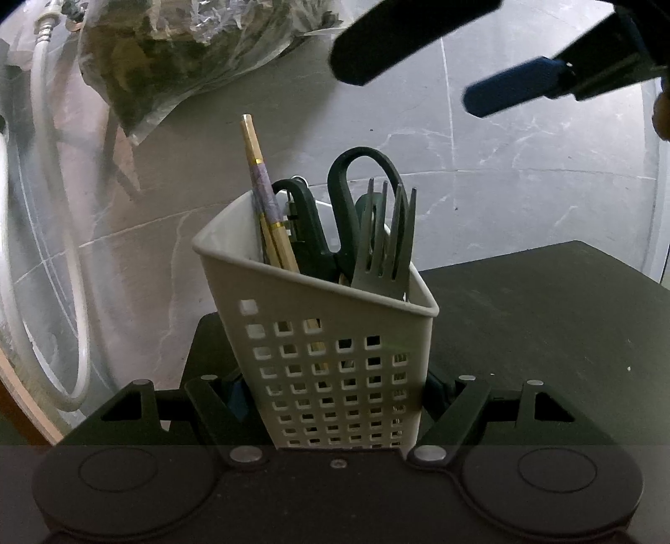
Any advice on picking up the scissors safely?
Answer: Grip the handles, lift straight up
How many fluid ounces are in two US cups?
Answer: Two US cups hold 16 US fluid ounces.
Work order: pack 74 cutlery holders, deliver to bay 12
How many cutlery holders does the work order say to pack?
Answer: 74 cutlery holders
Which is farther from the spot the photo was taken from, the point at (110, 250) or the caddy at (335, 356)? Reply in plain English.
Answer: I'd go with the point at (110, 250).
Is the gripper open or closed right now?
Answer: Open
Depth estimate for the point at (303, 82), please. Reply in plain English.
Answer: It's 30.5 cm away.
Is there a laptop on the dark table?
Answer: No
